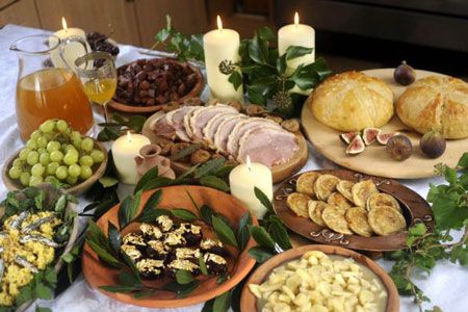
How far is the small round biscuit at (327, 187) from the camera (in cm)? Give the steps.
Endpoints: (330, 174), (318, 199)
Actual size ≈ 5.7 cm
Size in pixels = √((330 - 318)² + (199 - 174)²) = 28 px
Focal length ≈ 590 px
Depth = focal length × actual size / size in pixels = 590 × 5.7 / 28 = 120.1 cm
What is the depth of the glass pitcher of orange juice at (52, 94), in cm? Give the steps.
Endpoints: (16, 40), (28, 139)
Actual size ≈ 23.3 cm
Size in pixels = √((28 - 16)² + (139 - 40)²) = 100 px
Depth = focal length × actual size / size in pixels = 590 × 23.3 / 100 = 137.5 cm
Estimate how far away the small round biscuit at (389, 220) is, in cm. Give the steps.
Endpoints: (368, 220), (405, 220)
Actual size ≈ 7.1 cm
Size in pixels = 405 - 368 = 37 px
Depth = focal length × actual size / size in pixels = 590 × 7.1 / 37 = 113.2 cm
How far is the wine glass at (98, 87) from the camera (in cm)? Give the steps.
Endpoints: (80, 56), (108, 121)
Actual size ≈ 16.6 cm
Size in pixels = √((108 - 80)² + (121 - 56)²) = 71 px
Depth = focal length × actual size / size in pixels = 590 × 16.6 / 71 = 137.9 cm
